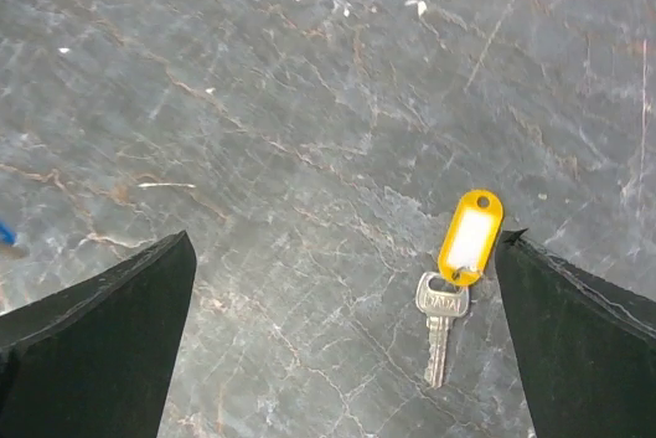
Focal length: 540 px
Estimate how far the grey key at (x=445, y=305) sits to the left or right of the gripper tips. Tell me briefly.
Looks like 4.7 centimeters right.
Distance of the yellow tag at (x=474, y=228) from the lens? Tell me briefly.
Estimated at 25.8 centimeters.
Along the approach direction, how far is the grey key at (x=445, y=305) past the fingertips? Tell me briefly.
The grey key at (x=445, y=305): 3.5 centimeters.
How far must the arm move sideways so the gripper is aligned with the yellow tag at (x=474, y=228)? Tell me briefly.
Close to 6.1 centimeters right.
